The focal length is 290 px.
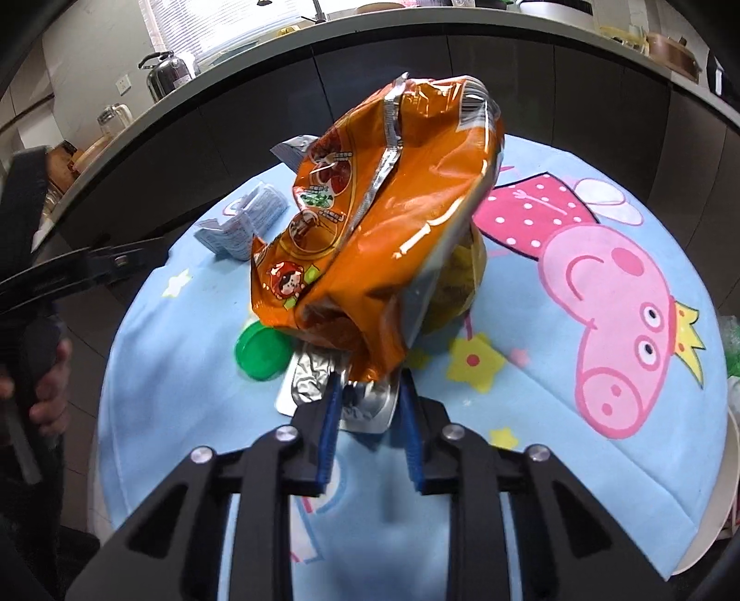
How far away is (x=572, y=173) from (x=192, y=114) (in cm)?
87.8

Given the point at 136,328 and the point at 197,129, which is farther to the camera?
the point at 197,129

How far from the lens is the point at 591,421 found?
9.5 cm

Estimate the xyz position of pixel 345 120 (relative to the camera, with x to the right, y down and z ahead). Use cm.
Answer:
(-1.4, -10.7, 13.8)

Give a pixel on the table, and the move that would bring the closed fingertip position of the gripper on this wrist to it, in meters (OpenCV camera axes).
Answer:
[578,463], offset (0.091, 0.033, -0.043)

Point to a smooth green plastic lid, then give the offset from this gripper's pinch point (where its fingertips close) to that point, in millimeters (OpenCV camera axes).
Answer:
(259, 347), offset (-68, -12, 31)

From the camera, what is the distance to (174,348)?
0.184 m

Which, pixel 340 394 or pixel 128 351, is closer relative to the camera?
pixel 340 394

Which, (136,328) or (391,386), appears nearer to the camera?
(391,386)

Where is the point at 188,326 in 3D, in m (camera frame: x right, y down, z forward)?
(-0.146, 0.015, 0.194)

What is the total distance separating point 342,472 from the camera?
113 mm

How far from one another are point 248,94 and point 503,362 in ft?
2.668

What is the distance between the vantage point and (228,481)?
0.061 m

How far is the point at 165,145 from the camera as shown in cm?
59.0

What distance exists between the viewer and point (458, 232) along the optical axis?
0.090m

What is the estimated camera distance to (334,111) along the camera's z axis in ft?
2.017

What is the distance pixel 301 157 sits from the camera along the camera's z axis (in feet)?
0.597

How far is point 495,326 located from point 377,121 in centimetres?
12.5

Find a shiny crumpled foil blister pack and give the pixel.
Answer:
(315, 384)

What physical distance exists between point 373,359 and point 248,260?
17.0 centimetres

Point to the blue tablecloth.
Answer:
(563, 432)

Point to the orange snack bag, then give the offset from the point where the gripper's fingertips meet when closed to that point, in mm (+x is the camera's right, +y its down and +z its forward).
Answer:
(393, 222), offset (7, -66, -32)
